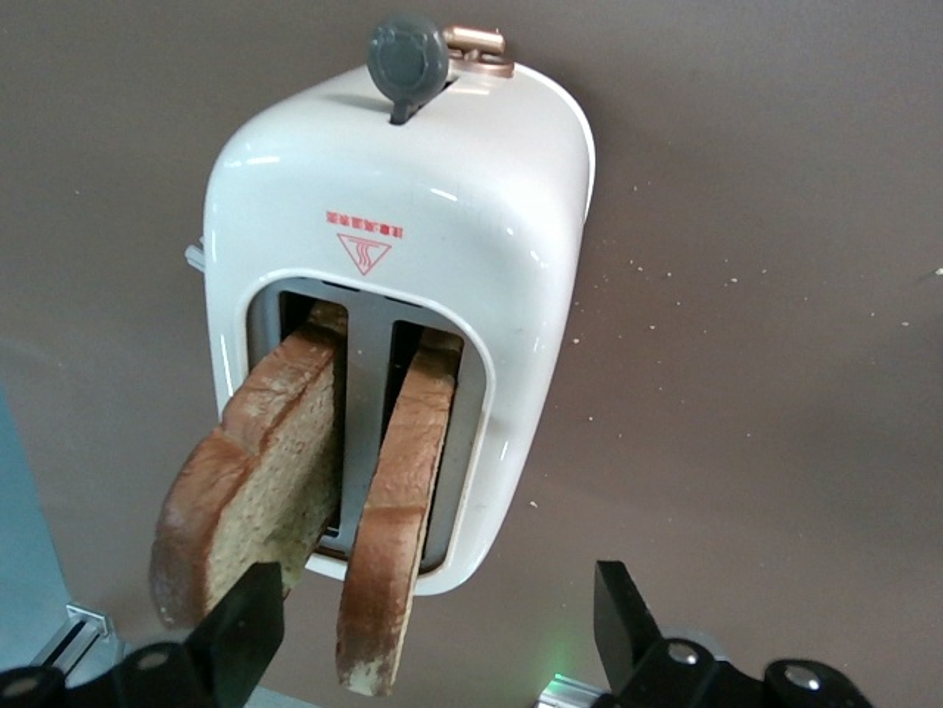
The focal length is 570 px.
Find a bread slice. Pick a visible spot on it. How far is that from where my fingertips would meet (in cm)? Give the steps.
Where the fingertips would meet: at (440, 576), depth ≈ 16.4 cm
Bread slice: at (391, 531), depth ≈ 16.7 cm
Forward = object depth − fingertip depth = 16.7 − 16.4 = 0.3 cm
Right of the fingertips ≈ -1.5 cm
Down from the fingertips ≈ -1.2 cm
Total distance = √(forward² + right² + down²) = √(0.3² + (-1.5)² + (-1.2)²) = 1.9 cm
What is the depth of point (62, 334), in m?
0.455
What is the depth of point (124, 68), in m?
0.324
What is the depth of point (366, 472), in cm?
24.0
